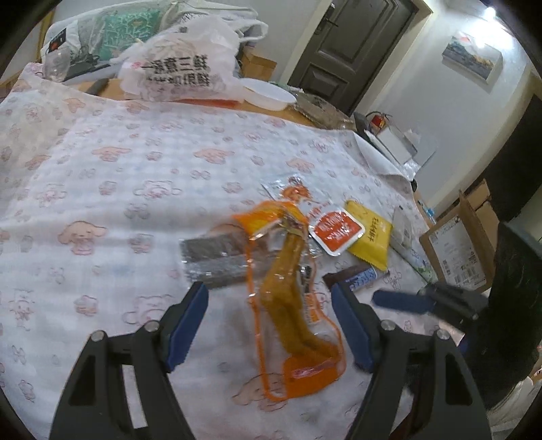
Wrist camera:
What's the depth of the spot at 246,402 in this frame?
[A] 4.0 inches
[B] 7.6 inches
A
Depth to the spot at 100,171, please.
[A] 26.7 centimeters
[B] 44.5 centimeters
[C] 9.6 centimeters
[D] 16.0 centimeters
D
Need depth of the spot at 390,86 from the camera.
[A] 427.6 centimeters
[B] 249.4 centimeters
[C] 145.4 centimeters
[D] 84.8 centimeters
C
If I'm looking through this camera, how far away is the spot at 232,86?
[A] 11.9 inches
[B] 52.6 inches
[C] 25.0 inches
A
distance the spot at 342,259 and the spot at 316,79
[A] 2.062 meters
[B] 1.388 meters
A
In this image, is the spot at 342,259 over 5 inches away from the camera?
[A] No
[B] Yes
B
